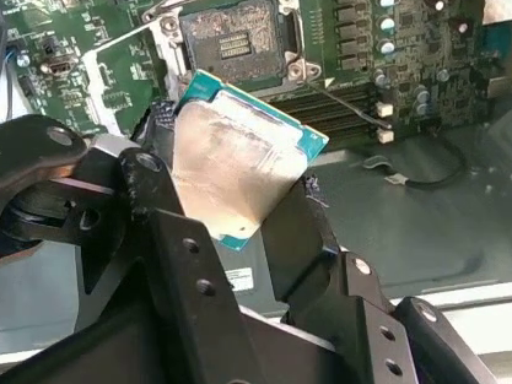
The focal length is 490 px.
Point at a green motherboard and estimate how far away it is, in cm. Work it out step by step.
Position in the image: (310, 4)
Edge pixels: (9, 25), (511, 25)
Size in the image = 511 - 9 = 502 px
Physical size ~ 30.1 cm
Distance from the camera = focal length * physical size / size in the image = 490 * 30.1 / 502 = 29.4 cm
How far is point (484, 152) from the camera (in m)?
0.29
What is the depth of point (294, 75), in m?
0.31
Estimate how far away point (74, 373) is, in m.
0.06
